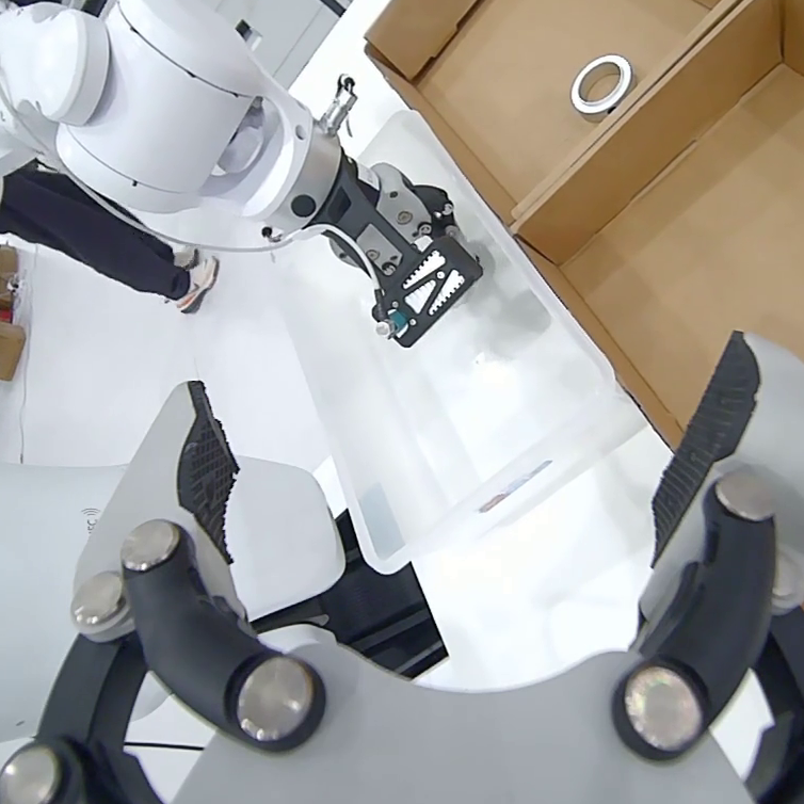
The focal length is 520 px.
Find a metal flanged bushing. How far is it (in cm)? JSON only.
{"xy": [608, 65], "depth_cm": 40.0}
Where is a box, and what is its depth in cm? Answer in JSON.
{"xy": [5, 342], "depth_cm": 360.4}
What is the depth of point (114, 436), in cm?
251.8
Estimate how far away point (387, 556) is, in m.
0.321
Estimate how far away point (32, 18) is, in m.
0.254
